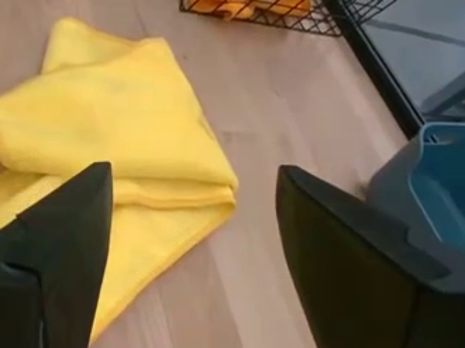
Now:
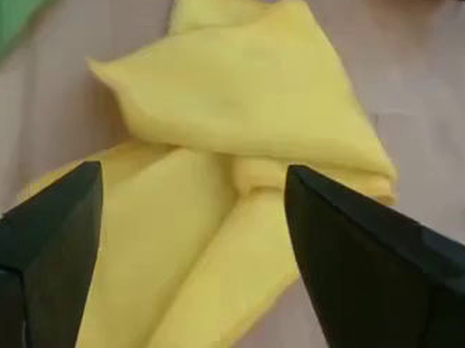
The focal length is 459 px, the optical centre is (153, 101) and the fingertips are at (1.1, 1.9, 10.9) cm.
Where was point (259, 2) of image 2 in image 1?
[126, 40]
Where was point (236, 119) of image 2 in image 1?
[98, 146]
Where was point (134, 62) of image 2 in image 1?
[7, 101]
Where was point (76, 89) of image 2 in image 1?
out of view
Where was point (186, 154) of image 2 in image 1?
[52, 180]
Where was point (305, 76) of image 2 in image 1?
[160, 106]
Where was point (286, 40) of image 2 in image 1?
[146, 74]
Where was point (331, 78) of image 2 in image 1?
[184, 105]
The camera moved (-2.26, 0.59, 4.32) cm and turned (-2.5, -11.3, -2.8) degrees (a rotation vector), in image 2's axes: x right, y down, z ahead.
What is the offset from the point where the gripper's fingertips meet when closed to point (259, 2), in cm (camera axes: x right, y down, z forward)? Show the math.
In image 1: (126, 40)
Lens distortion: small
Corrected for the turn = (126, 40) rotated by (2.5, 11.3, 2.8) degrees = (221, 20)
Parallax in x = 221 − 259 = -38 px
Pixels from centre = 221 − 153 = 68 px
Depth = (focal length × move right − pixels from centre × move ahead) ÷ parallax = (459 × (-2.26) − 68 × 4.32) ÷ (-38) = (-1037.34 − 293.76) ÷ (-38) = -1331.1 ÷ (-38) = 35.0 cm
Right of the camera = (x − centre x) × depth ÷ focal length = (259 − 153) × 35.0 ÷ 459 = 8.1 cm
Down from the camera = (y − centre y) × depth ÷ focal length = (2 − 101) × 35.0 ÷ 459 = -7.5 cm
Offset = (right, down, depth) − fingertips = (8.1, -7.5, 35.0) − (1.1, 1.9, 10.9) = (7.0, -9.4, 24.1) cm
Between the fingers? no
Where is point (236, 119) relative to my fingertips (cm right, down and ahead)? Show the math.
In image 1: (98, 146)
Lens distortion: small
Corrected for the turn = (98, 146) rotated by (2.5, 11.3, 2.8) degrees = (187, 125)
Parallax in x = 187 − 236 = -49 px
Pixels from centre = 187 − 153 = 34 px
Depth = (focal length × move right − pixels from centre × move ahead) ÷ parallax = (459 × (-2.26) − 34 × 4.32) ÷ (-49) = (-1037.34 − 146.88) ÷ (-49) = -1184.22 ÷ (-49) = 24.2 cm
Right of the camera = (x − centre x) × depth ÷ focal length = (236 − 153) × 24.2 ÷ 459 = 4.4 cm
Down from the camera = (y − centre y) × depth ÷ focal length = (119 − 101) × 24.2 ÷ 459 = 0.9 cm
Offset = (right, down, depth) − fingertips = (4.4, 0.9, 24.2) − (1.1, 1.9, 10.9) = (3.3, -1.0, 13.3) cm
Between the fingers? no
